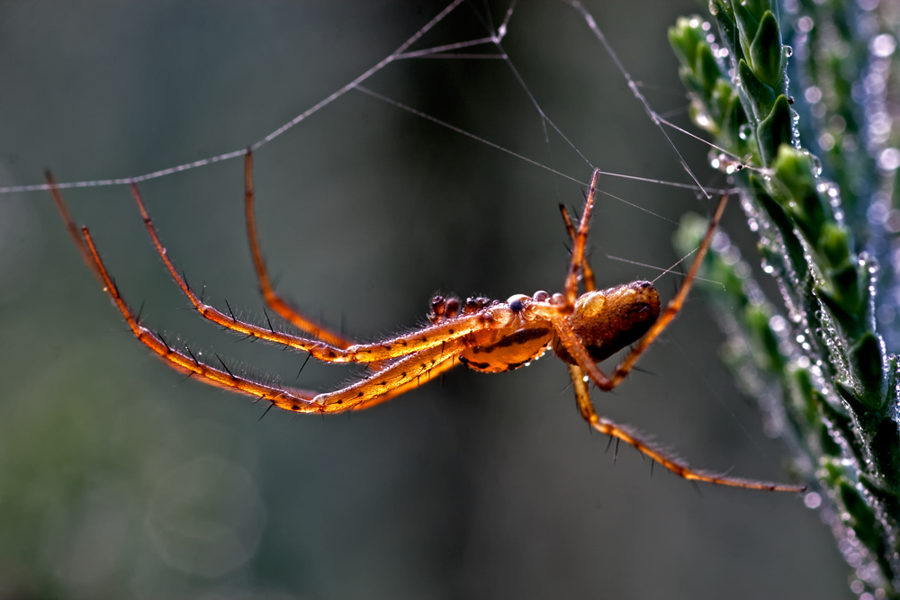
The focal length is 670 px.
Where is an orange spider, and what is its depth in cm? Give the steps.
Position in the image: (446, 335)
Opposite edges: (106, 291), (797, 486)
Span in pixels = √((797 - 106)² + (486 - 291)²) = 718 px
Physical span ≈ 3.2 cm
Distance = focal length × physical span / span in pixels = 670 × 3.2 / 718 = 3.0 cm
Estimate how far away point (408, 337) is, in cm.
3.0
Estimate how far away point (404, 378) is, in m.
0.031
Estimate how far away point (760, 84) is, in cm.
2.1
